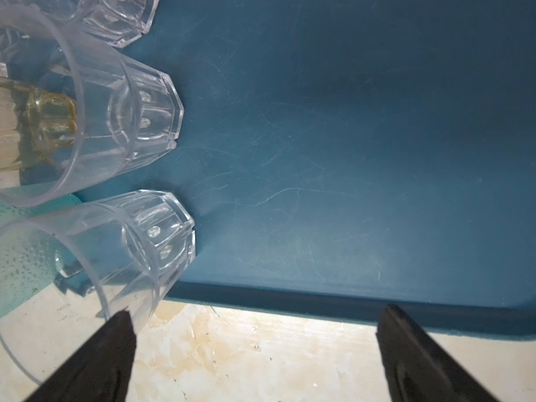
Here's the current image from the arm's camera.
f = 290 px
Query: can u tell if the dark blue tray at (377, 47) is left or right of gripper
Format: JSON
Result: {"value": "right"}
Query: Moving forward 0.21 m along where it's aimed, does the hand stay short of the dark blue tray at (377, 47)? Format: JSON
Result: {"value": false}
